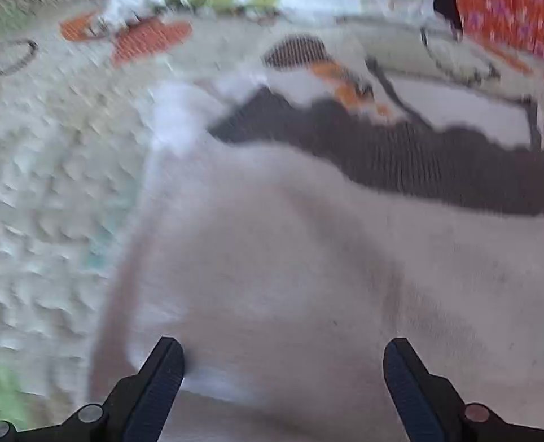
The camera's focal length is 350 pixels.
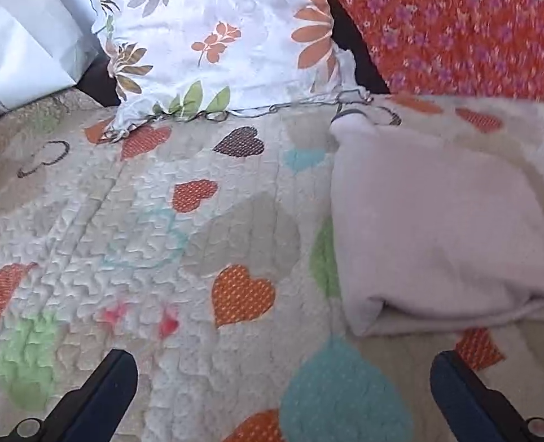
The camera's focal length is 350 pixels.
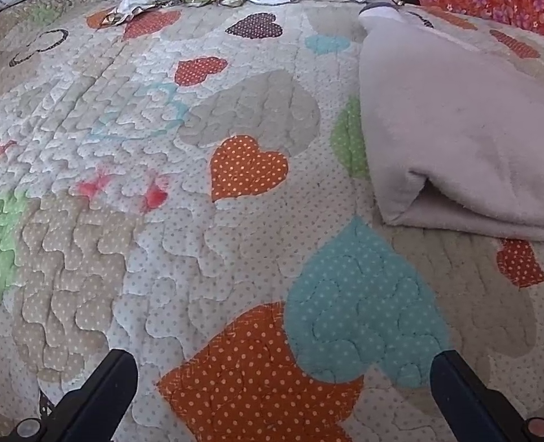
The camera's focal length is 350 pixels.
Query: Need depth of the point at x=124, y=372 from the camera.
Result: ~9.4cm
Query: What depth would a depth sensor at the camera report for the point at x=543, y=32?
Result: ~46.2cm
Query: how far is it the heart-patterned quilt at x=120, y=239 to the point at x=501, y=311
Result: ~22.6cm
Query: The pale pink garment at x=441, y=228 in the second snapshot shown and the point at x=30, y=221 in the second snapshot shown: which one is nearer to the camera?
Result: The pale pink garment at x=441, y=228 in the second snapshot shown
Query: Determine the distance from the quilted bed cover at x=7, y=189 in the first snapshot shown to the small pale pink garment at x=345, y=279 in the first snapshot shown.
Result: ~22.7cm
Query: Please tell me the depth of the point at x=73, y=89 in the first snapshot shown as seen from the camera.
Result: ~26.0cm
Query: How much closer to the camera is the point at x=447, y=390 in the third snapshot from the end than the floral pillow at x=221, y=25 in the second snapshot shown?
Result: 42.2cm
